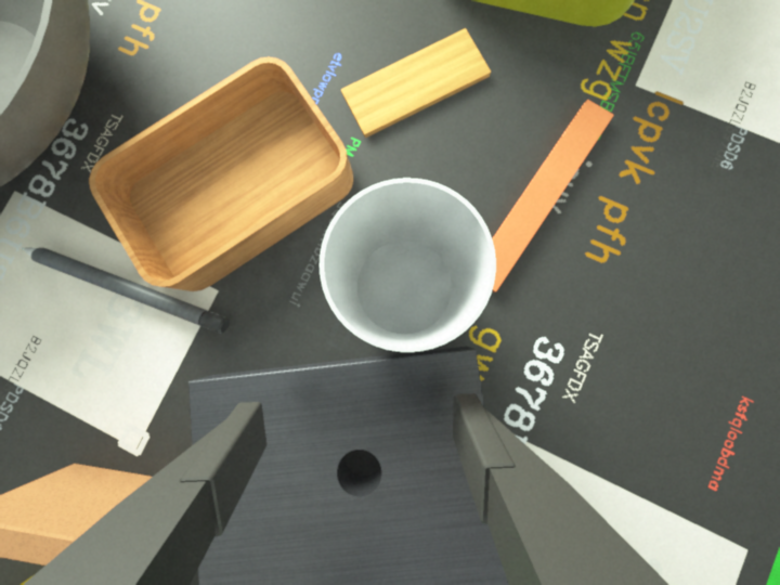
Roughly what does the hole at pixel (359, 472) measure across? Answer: 2 centimeters
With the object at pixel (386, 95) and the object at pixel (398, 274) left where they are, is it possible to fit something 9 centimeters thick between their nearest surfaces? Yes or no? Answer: no
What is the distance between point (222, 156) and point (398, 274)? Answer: 12 centimeters
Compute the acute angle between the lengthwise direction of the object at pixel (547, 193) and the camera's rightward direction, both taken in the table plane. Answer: 55°
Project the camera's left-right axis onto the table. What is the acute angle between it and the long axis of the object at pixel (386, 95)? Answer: 27°
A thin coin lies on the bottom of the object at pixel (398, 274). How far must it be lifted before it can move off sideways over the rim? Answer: 6 centimeters
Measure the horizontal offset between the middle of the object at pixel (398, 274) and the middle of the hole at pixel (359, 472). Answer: 9 centimeters
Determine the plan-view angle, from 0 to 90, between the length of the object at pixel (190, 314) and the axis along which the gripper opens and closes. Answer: 22°
